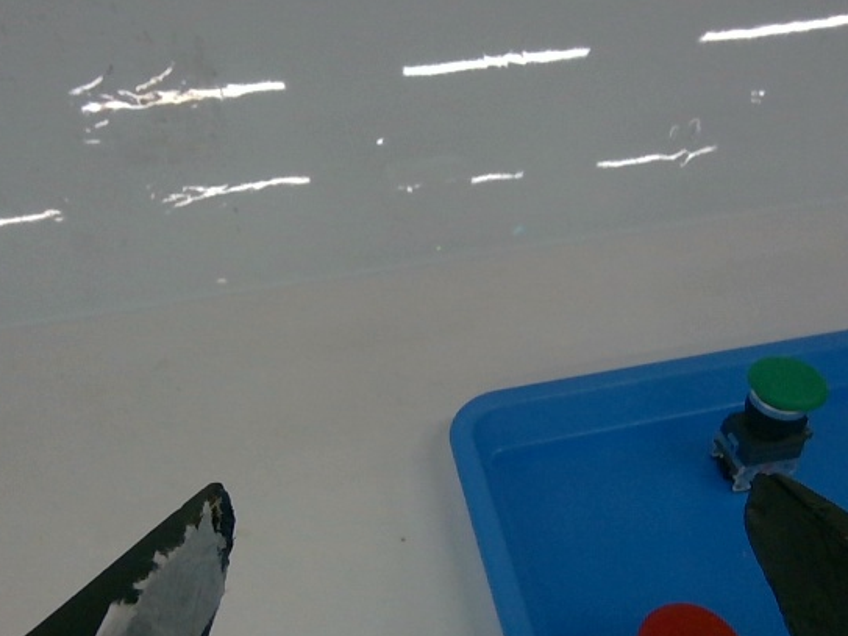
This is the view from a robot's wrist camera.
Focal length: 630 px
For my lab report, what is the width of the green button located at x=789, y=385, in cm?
3.9 cm
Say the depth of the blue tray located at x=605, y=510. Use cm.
36.1 cm
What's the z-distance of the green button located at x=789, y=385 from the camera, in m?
0.325 m
